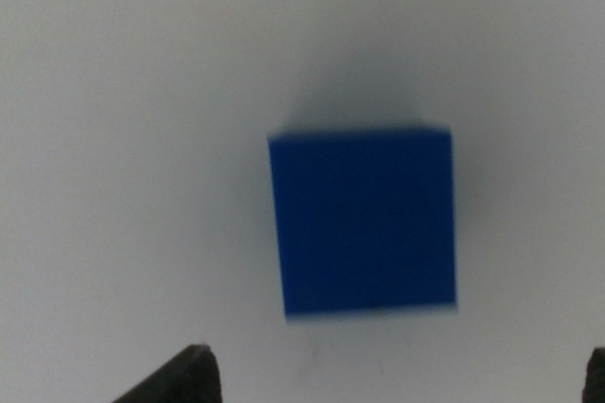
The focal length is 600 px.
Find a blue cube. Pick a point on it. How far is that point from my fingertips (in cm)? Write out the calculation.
Where the fingertips would meet: at (404, 388), depth ≈ 11.9 cm
Blue cube: at (361, 181), depth ≈ 16.5 cm
Ahead = object depth − fingertip depth = 16.5 − 11.9 = 4.6 cm
Right of the fingertips ≈ -0.9 cm
Down from the fingertips ≈ -4.5 cm
Straight-line distance = √(ahead² + right² + down²) = √(4.6² + (-0.9)² + (-4.5)²) = 6.5 cm
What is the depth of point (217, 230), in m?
0.22
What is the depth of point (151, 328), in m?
0.23
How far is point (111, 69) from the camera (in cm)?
20.6
